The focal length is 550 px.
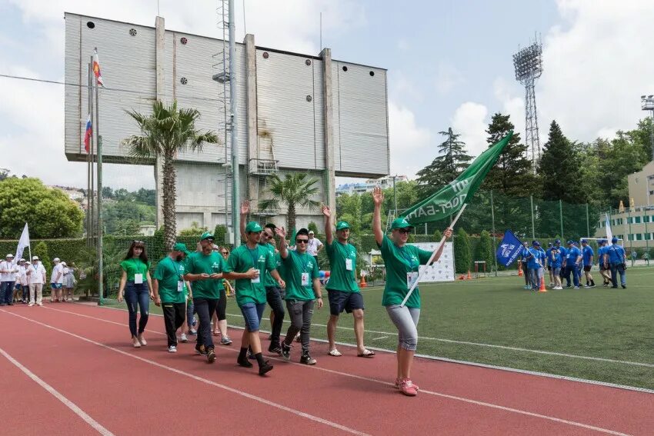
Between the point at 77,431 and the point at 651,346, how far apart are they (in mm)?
7809

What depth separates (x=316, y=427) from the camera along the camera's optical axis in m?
4.95

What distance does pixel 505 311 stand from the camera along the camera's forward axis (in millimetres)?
13773

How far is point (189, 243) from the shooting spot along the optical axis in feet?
107

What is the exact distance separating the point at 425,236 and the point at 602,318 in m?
28.9

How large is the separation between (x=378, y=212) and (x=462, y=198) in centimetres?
197

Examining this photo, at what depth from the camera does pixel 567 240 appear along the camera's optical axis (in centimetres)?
4347

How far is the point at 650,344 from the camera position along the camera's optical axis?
8.41 meters

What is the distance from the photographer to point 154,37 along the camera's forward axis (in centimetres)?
4128

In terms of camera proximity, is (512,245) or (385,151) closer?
(512,245)

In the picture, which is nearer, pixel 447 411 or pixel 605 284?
pixel 447 411

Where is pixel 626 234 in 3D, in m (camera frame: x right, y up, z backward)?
(36.29, -2.05, -66.62)

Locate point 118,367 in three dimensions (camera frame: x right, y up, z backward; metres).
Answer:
(-3.08, -2.21, -8.12)

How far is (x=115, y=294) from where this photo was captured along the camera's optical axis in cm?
2572

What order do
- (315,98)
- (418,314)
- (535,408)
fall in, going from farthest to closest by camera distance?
(315,98) > (418,314) > (535,408)

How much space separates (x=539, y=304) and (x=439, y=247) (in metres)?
10.4

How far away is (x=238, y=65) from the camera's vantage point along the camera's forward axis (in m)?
44.7

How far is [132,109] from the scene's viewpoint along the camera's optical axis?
3800 centimetres

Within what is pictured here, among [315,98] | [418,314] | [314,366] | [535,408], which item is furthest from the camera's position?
[315,98]

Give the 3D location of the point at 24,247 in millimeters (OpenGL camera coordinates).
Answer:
(-12700, -1226, -23078)

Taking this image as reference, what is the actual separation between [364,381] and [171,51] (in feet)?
132

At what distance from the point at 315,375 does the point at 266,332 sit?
14.9 ft

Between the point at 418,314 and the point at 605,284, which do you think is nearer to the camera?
the point at 418,314
